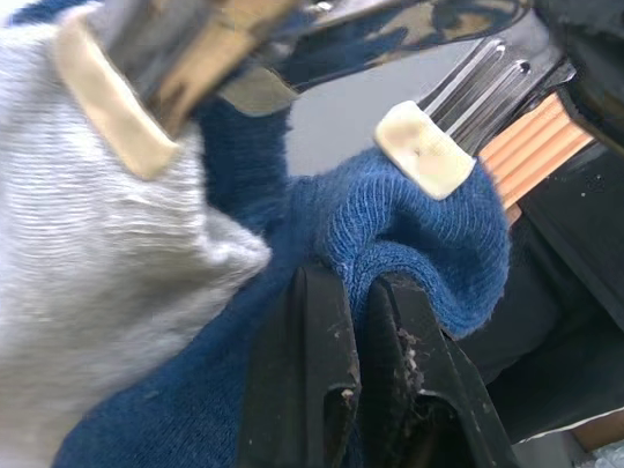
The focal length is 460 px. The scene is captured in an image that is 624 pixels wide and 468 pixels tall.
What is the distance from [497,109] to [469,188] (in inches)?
0.71

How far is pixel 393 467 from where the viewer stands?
6.6 cm

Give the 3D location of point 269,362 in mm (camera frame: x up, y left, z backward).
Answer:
(-19, 6, -68)

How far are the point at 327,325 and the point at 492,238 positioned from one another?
1.90 inches

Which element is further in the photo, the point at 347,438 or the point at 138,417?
the point at 138,417

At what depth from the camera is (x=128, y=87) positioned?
6.8 centimetres

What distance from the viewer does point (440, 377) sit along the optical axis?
6.6 centimetres

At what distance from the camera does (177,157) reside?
72mm

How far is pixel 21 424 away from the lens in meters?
0.11

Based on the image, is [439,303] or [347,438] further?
[439,303]

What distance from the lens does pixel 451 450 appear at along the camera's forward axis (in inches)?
2.41

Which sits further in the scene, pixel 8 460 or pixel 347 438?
pixel 8 460

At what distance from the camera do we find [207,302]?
96 millimetres

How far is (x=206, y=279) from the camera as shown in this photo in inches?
3.72

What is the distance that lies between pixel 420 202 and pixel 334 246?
0.02 m

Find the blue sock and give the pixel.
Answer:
(424, 220)

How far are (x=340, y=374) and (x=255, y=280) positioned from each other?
4.0 centimetres

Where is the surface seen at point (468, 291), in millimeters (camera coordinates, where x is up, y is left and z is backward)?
(-13, -35, -103)

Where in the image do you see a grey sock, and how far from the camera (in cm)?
[43,237], 7.4 cm
